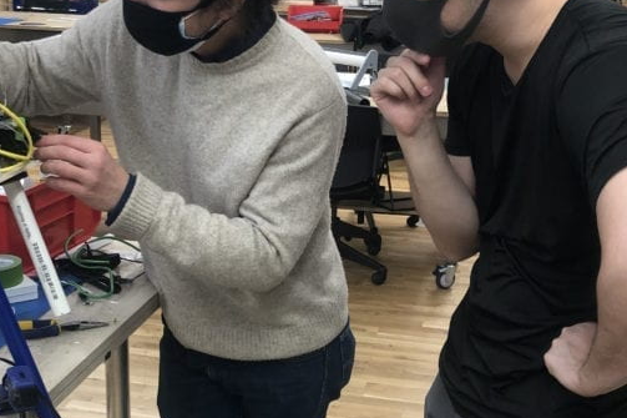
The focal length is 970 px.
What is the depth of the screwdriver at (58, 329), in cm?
146.4
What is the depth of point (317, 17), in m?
5.83
